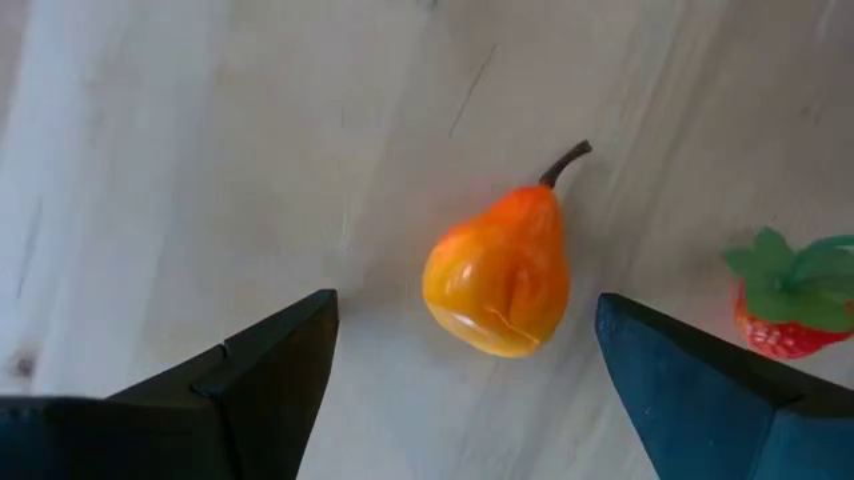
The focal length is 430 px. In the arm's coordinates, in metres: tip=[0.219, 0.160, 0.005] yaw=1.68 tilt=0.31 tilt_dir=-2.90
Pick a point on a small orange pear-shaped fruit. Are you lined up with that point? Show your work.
Small orange pear-shaped fruit: pixel (497, 271)
Where the gripper would land: (469, 318)
Error right in the image ~ 0.004 m
Error up in the image ~ 0.015 m
Image right, in the arm's axes = (cos(yaw), sin(yaw)) = (cos(1.68), sin(1.68)) = (-0.109, 0.994)
Image up, in the arm's axes = (-sin(yaw), cos(yaw)) = (-0.994, -0.109)
Move = error right * image right + error up * image up = 0.004 * (-0.109, 0.994) + 0.015 * (-0.994, -0.109) = (-0.015, 0.002) m
Target = tip + move = (0.219, 0.160) + (-0.015, 0.002) = (0.204, 0.162) m
Length of the move = sqrt((-0.015)**2 + 0.002**2) = 0.015 m
Lined up (within 0.02 m)? 0.015 < 0.02, so yes
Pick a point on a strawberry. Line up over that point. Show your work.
Strawberry: pixel (795, 292)
Where the gripper would land: (469, 318)
Error right in the image ~ 0.070 m
Error up in the image ~ 0.008 m
Image right, in the arm's axes = (cos(yaw), sin(yaw)) = (cos(1.68), sin(1.68)) = (-0.109, 0.994)
Image up, in the arm's axes = (-sin(yaw), cos(yaw)) = (-0.994, -0.109)
Move = error right * image right + error up * image up = 0.070 * (-0.109, 0.994) + 0.008 * (-0.994, -0.109) = (-0.016, 0.069) m
Target = tip + move = (0.219, 0.160) + (-0.016, 0.069) = (0.203, 0.229) m
Length of the move = sqrt((-0.016)**2 + 0.069**2) = 0.071 m
Lined up already (within 0.02 m)? 0.071 >= 0.02, so no
